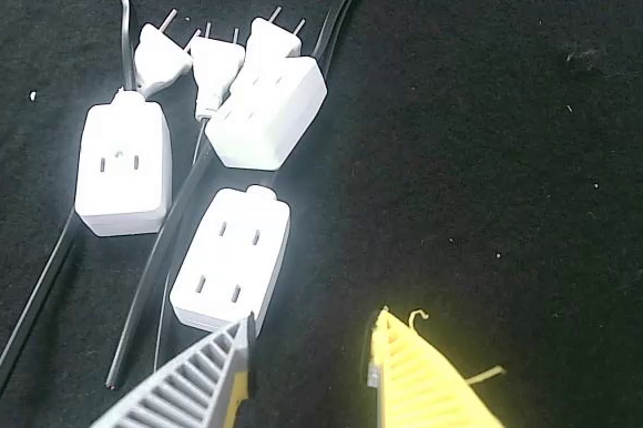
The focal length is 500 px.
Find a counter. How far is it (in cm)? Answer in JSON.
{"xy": [514, 165], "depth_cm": 21.7}
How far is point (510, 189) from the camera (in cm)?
21.1
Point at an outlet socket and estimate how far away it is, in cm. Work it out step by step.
Pixel: (232, 260)
Opposite edges: (191, 244), (277, 273)
Size in pixels = √((277 - 191)² + (273 - 244)²) = 91 px
Real size ≈ 3.0 cm
Distance from the camera = focal length · real size / size in pixels = 500 · 3.0 / 91 = 16.5 cm
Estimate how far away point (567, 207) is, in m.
0.209
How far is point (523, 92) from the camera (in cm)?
23.7
